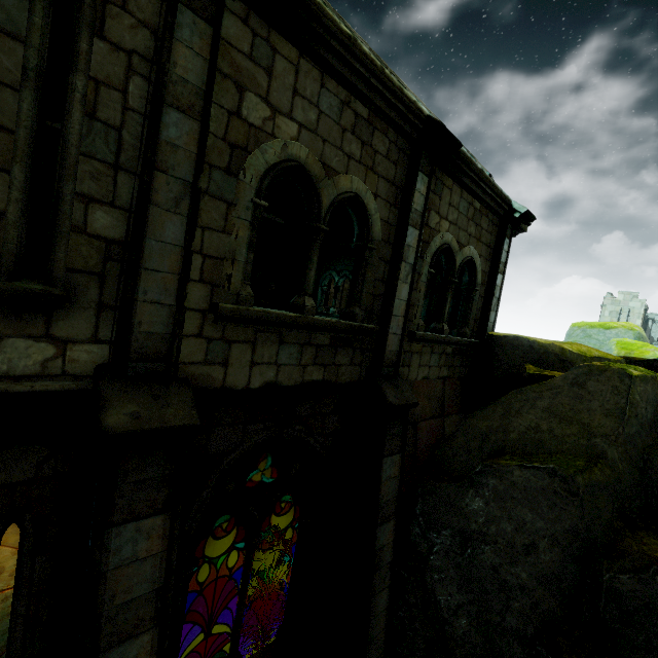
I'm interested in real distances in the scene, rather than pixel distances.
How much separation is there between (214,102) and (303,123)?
3.65 feet

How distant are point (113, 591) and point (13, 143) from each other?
148 inches

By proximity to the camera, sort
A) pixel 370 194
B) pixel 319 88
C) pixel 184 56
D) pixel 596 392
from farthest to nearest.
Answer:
1. pixel 596 392
2. pixel 370 194
3. pixel 319 88
4. pixel 184 56

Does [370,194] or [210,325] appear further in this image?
[370,194]

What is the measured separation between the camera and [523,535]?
4949 millimetres

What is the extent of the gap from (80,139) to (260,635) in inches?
296

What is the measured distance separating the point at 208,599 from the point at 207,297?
697cm

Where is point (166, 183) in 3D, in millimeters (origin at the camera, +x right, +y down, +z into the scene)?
(-1530, -1366, 3090)

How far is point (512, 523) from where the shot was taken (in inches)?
200

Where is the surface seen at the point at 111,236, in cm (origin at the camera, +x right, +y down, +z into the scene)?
(-195, -83, 295)

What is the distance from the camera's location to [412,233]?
5512mm

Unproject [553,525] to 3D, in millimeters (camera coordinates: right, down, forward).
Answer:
(3243, 2843, 4750)

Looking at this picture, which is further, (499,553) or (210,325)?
(499,553)

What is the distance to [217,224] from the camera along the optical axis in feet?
11.3

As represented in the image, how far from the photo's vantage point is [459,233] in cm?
683

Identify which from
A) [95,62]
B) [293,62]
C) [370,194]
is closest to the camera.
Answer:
[95,62]

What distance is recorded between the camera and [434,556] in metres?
5.71

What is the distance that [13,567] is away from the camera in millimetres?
6859

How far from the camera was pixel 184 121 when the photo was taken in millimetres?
3113

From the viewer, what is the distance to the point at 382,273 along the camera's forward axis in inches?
212

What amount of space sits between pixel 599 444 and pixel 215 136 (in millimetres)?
6737

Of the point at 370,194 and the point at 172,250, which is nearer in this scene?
the point at 172,250

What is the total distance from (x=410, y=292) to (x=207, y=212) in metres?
3.58
